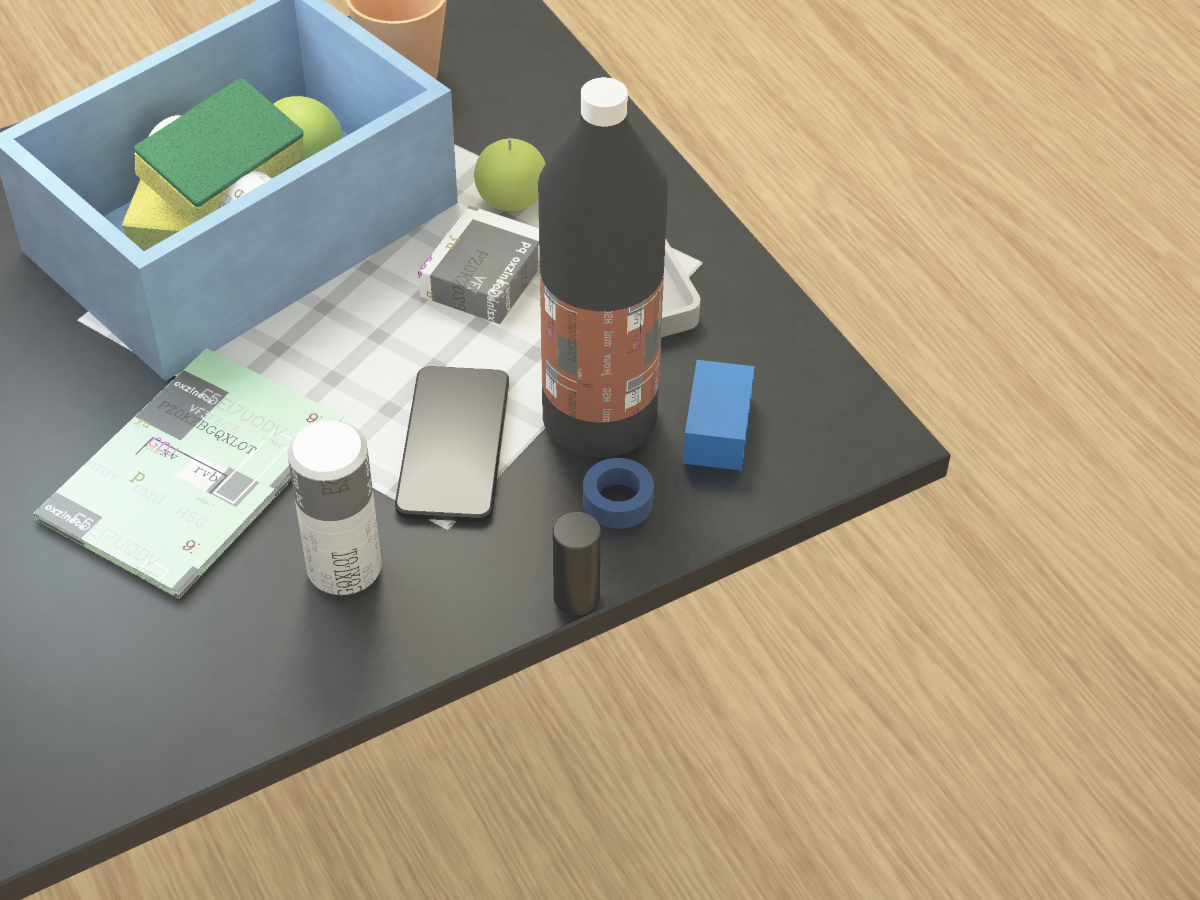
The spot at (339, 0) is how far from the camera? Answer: 3.14 meters
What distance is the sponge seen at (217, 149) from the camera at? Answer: 1.55 meters
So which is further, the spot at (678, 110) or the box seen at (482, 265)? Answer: the spot at (678, 110)
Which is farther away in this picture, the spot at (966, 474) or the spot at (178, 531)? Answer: the spot at (966, 474)
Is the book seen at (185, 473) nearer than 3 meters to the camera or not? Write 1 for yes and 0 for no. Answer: 1
